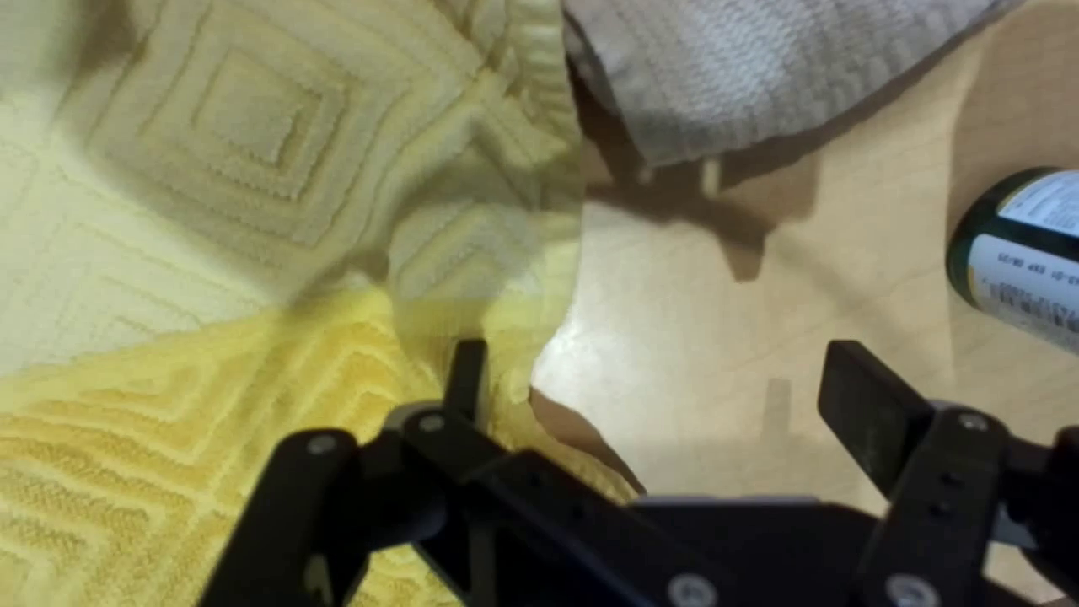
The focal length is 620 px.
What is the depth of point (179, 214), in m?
0.151
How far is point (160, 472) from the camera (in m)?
0.176
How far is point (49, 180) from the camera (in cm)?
14.2
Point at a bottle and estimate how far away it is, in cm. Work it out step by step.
Location: (1021, 253)
Endpoints: (1012, 174), (1012, 324)
Size in the image = 324 - 174 = 150 px
Actual size ~ 4.6 cm
Distance = focal length * actual size / size in the image = 620 * 4.6 / 150 = 19.0 cm
